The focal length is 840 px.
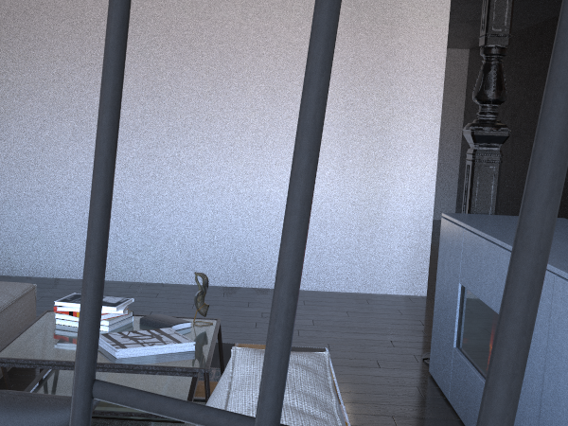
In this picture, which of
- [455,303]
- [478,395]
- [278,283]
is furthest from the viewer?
[455,303]

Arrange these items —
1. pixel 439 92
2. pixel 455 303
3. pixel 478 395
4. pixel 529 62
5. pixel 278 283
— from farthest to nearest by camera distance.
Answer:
pixel 529 62 > pixel 439 92 > pixel 455 303 > pixel 478 395 > pixel 278 283

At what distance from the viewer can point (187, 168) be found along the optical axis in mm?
6355

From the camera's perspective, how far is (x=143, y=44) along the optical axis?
20.5ft

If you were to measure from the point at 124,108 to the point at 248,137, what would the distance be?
3.14ft

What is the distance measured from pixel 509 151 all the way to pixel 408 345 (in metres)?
5.44

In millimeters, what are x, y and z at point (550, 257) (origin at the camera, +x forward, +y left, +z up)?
(2833, -877, -151)

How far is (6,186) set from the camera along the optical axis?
6.34 metres

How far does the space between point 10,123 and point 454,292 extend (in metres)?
3.86

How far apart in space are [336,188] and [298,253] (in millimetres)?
6032

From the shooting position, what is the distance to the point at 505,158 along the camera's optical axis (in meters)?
9.99

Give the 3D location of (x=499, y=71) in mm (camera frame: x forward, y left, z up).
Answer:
(4423, -1094, 718)

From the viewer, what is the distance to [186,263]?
643 centimetres

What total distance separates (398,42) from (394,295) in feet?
6.18

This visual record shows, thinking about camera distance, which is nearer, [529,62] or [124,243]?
[124,243]

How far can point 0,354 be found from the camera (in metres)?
2.84

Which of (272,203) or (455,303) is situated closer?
(455,303)

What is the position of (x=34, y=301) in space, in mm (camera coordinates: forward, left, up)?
(4366, 1324, -469)

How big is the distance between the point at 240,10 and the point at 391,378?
3.18 metres

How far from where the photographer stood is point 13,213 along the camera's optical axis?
250 inches

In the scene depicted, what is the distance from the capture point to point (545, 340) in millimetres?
2673

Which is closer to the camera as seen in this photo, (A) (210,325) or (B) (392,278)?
(A) (210,325)

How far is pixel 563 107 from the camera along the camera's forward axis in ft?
0.90
